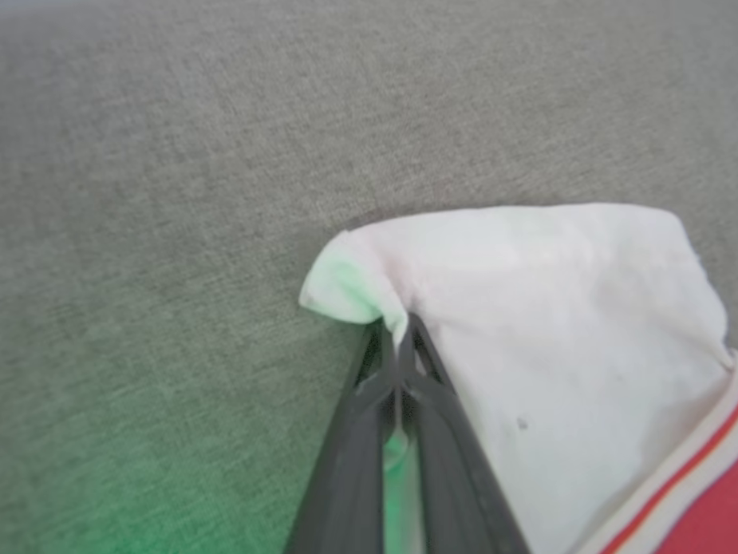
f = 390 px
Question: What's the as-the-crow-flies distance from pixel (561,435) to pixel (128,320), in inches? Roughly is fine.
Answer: 5 in

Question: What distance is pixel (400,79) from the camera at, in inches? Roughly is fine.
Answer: 5 in

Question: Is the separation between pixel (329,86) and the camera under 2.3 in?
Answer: no

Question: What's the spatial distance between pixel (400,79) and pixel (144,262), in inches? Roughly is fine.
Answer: 4 in

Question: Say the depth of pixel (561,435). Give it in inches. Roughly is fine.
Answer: 4 in

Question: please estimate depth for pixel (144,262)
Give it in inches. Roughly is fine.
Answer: 4 in

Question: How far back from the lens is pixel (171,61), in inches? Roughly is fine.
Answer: 4 in

